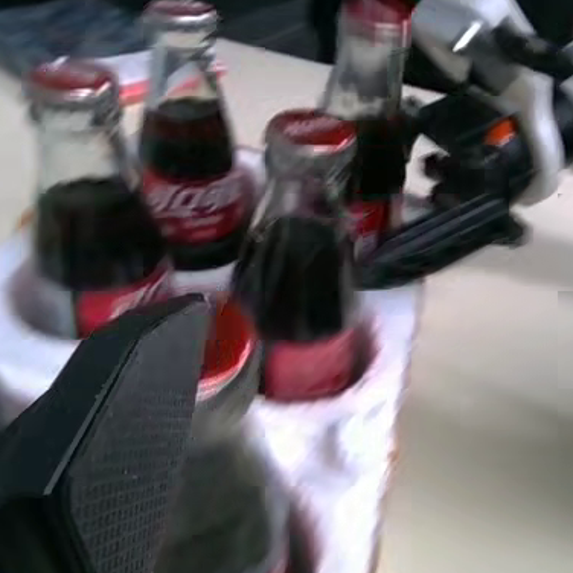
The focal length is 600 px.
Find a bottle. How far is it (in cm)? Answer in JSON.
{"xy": [198, 197], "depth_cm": 29.2}
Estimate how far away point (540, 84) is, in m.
0.28
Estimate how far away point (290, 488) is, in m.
0.19
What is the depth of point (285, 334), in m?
0.22
